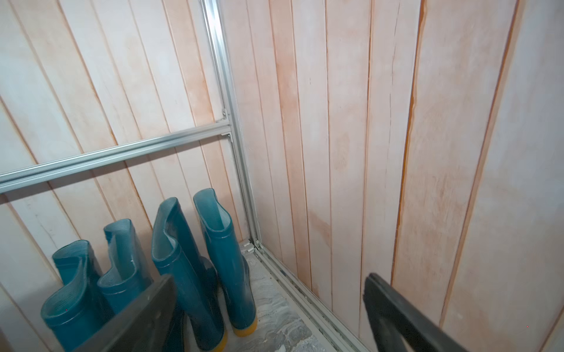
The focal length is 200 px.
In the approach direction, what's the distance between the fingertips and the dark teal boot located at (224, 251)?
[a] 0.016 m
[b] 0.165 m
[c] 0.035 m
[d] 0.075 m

[b]

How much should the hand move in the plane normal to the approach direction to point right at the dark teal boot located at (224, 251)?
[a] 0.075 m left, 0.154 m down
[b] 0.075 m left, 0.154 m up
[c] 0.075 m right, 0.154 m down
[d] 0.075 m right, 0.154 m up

[a]

